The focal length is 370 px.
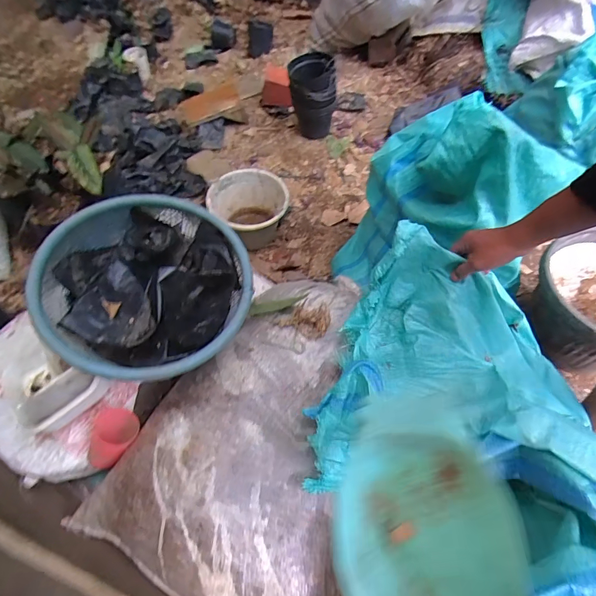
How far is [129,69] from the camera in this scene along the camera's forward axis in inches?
65.47

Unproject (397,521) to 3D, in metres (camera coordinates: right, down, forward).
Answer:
(0.105, 0.236, 0.391)

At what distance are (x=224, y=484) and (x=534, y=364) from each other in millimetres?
599

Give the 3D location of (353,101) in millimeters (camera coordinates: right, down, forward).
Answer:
(243, -854, 1613)

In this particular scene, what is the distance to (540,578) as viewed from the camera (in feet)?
1.425

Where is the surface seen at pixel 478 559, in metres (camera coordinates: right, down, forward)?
(0.170, 0.246, 0.349)

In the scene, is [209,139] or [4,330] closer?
[4,330]

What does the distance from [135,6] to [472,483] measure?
2.857 metres

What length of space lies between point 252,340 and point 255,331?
2.1 centimetres

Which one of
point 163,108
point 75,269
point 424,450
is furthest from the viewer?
point 163,108

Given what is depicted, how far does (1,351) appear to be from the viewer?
77.4 centimetres

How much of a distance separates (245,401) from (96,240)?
442 millimetres

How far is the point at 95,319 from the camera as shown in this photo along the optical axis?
661 mm

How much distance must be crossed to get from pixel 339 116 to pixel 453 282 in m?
1.179

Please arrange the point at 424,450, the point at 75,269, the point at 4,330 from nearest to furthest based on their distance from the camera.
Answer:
the point at 424,450
the point at 75,269
the point at 4,330

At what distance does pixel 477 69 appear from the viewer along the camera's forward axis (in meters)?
1.474

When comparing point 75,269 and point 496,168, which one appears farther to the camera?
point 75,269

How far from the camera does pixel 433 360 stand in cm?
66.3

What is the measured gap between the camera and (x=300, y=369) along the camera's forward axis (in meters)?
0.725

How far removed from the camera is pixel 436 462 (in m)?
0.380

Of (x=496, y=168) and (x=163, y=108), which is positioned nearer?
(x=496, y=168)

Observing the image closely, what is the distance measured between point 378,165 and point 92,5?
225.2cm

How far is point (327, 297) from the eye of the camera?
33.09 inches
